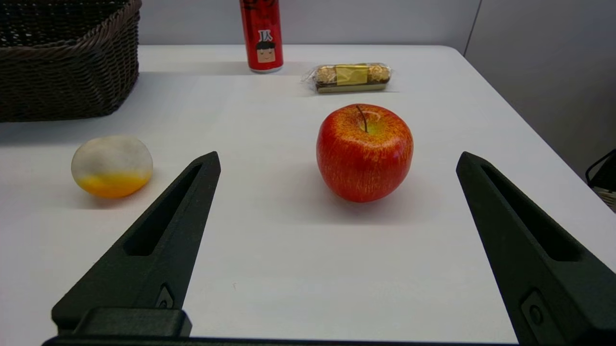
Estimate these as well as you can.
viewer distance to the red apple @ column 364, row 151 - 23.7 centimetres
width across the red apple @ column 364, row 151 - 7.9 centimetres
